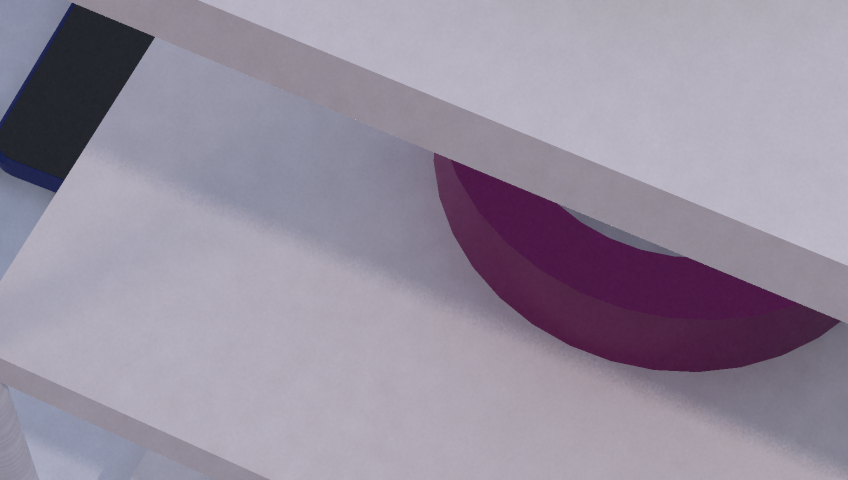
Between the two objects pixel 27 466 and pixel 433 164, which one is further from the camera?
pixel 27 466

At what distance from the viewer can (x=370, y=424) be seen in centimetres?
44.2

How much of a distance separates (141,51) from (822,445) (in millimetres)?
312

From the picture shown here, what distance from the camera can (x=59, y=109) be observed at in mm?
674

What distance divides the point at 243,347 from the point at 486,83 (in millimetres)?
173

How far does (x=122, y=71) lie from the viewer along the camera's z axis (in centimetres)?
68.1

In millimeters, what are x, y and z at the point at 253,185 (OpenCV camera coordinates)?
(-36, -12, 468)

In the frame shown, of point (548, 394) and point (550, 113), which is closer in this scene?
point (550, 113)

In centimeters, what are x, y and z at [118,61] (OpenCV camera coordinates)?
(-9.5, -5.6, 68.3)

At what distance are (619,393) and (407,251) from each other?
54 mm

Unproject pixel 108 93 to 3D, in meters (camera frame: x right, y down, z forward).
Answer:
(-0.097, -0.045, 0.677)

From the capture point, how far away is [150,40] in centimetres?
68.7

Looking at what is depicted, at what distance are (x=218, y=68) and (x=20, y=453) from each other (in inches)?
3.85

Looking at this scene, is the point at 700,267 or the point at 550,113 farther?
the point at 700,267

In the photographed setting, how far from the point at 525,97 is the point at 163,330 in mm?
181

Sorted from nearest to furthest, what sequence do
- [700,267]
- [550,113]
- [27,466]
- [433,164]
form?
[550,113], [700,267], [433,164], [27,466]

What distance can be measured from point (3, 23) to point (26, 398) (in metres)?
0.132

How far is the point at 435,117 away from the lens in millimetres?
291

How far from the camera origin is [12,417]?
479mm

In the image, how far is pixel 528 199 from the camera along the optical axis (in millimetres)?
440

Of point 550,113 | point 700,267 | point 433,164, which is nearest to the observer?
point 550,113

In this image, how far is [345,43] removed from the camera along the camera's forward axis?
29.0 cm

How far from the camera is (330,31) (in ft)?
0.954
